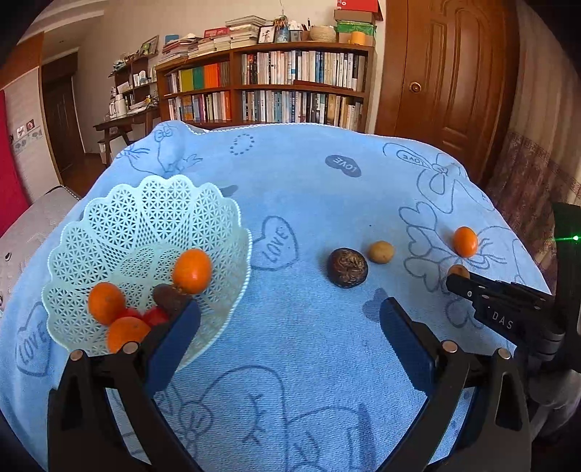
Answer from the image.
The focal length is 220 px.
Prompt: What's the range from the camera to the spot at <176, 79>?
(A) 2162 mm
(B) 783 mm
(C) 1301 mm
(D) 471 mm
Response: (C)

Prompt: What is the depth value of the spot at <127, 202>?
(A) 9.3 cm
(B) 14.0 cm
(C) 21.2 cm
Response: (C)

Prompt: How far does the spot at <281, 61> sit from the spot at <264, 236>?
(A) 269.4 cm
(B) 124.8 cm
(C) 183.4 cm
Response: (B)

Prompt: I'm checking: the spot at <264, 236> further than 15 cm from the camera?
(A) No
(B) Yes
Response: (B)

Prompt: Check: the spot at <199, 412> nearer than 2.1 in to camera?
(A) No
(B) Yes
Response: (A)

